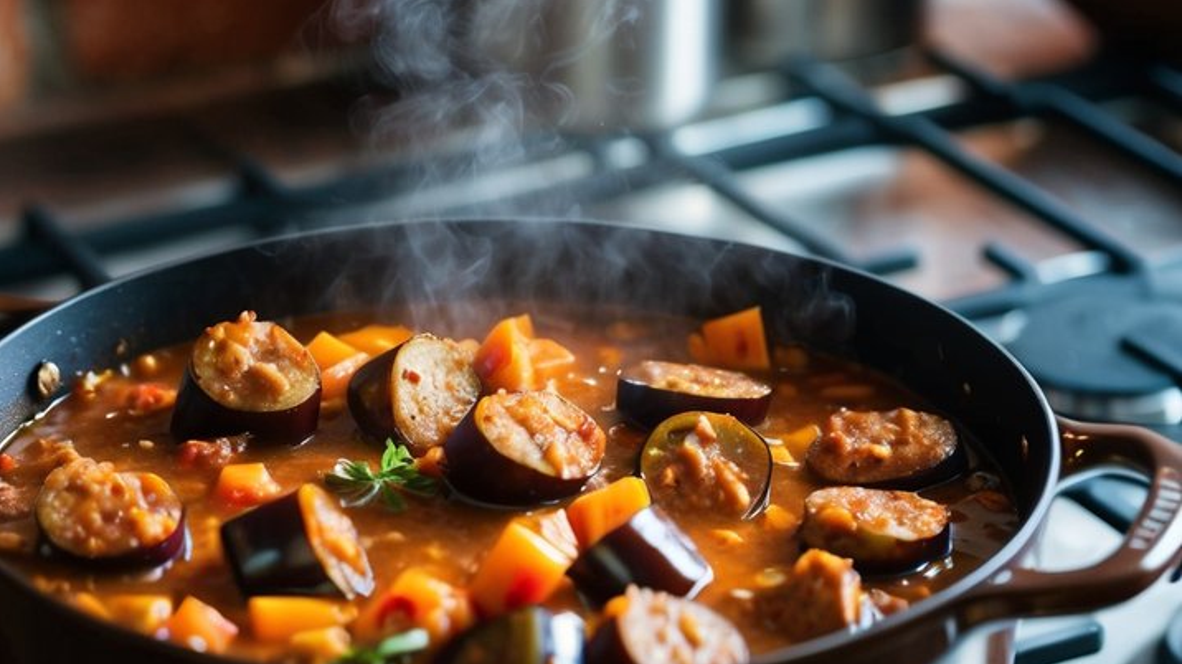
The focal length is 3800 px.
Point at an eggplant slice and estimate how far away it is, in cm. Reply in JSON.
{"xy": [689, 393], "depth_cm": 108.5}
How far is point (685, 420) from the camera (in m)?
1.07
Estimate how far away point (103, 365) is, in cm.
112.1
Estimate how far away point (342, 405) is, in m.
1.12
